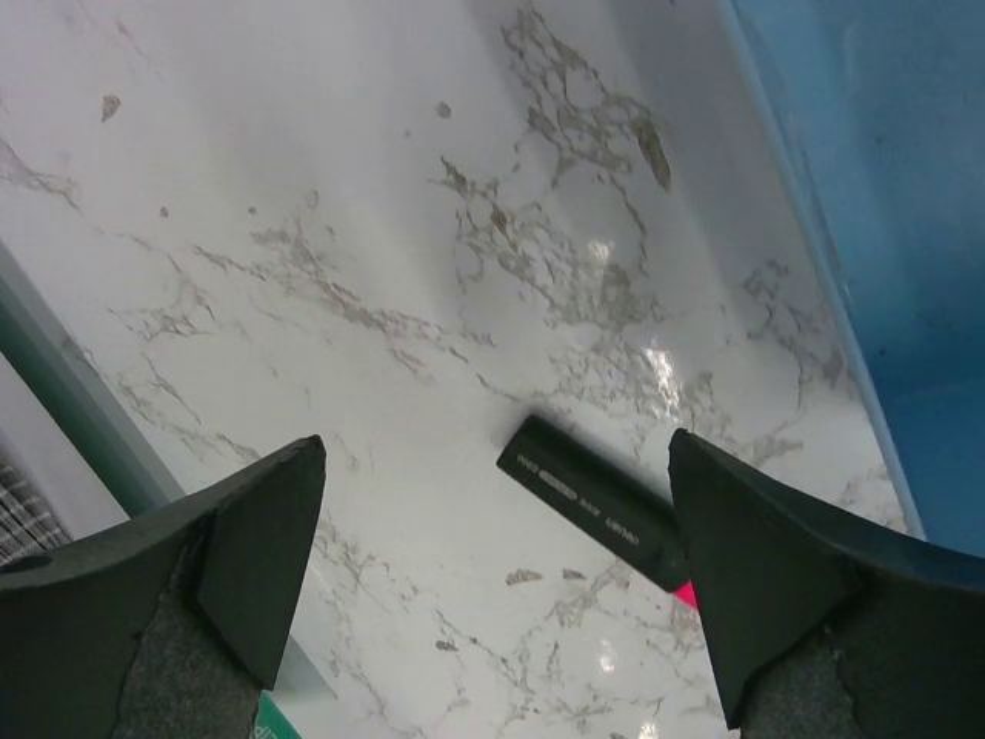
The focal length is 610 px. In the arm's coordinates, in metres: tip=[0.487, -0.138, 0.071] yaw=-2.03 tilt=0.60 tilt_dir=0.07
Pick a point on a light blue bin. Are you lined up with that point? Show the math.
Light blue bin: at (867, 85)
Where the gripper would land if it went straight down: (551, 370)
Offset right in the image: about 0.076 m
Offset up in the image: about 0.082 m
Image right, in the arm's axes = (cos(yaw), sin(yaw)) = (cos(-2.03), sin(-2.03)) = (-0.443, -0.896)
Image up, in the arm's axes = (-sin(yaw), cos(yaw)) = (0.896, -0.443)
Move = offset right * image right + offset up * image up = 0.076 * (-0.443, -0.896) + 0.082 * (0.896, -0.443) = (0.040, -0.104) m
Target = tip + move = (0.487, -0.138) + (0.040, -0.104) = (0.527, -0.242) m
Distance to move = sqrt(0.040^2 + (-0.104)^2) = 0.111 m
Lined up (within 0.02 m)? 0.111 >= 0.02, so no
